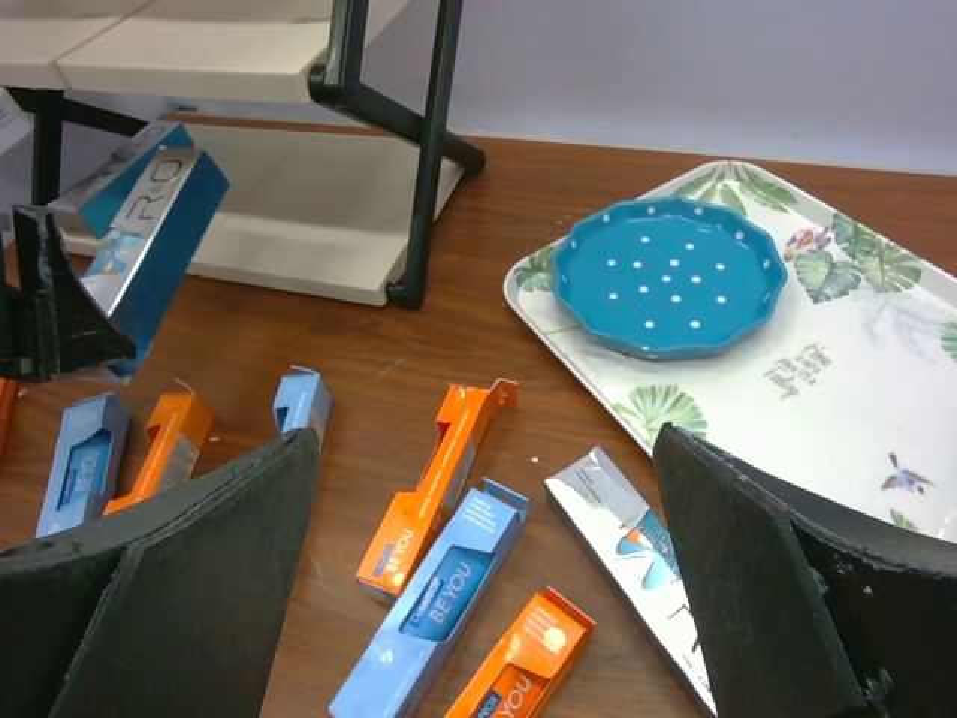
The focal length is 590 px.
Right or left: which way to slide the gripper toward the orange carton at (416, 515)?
Left
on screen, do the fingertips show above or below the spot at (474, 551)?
Above
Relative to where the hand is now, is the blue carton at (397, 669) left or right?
Left
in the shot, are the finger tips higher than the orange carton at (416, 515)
Yes
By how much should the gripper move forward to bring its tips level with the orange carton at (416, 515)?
9.4 cm
